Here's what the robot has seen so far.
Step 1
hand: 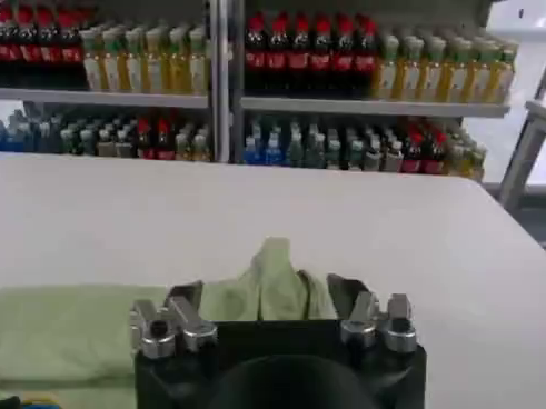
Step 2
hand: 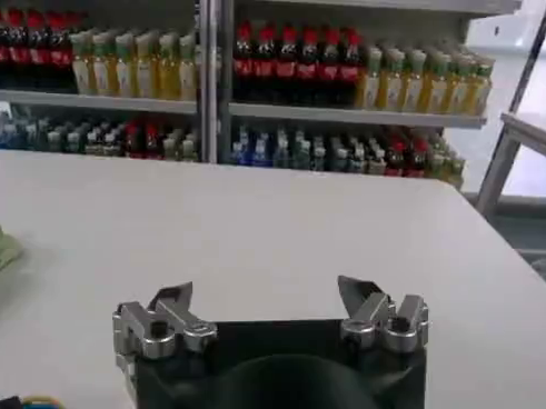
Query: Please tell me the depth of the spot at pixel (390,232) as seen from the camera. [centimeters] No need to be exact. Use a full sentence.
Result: The spot at pixel (390,232) lies at roughly 48 cm from the camera.
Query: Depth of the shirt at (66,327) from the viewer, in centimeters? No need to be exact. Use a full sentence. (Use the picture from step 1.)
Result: The distance between the lens and the shirt at (66,327) is 30 cm.
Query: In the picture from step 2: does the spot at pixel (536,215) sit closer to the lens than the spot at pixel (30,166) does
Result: no
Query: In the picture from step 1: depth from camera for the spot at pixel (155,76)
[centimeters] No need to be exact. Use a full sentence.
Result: By my estimate, the spot at pixel (155,76) is 123 cm from the camera.
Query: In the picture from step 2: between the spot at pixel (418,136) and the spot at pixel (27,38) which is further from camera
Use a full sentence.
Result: As for the spot at pixel (418,136) and the spot at pixel (27,38), the farther away is the spot at pixel (418,136).
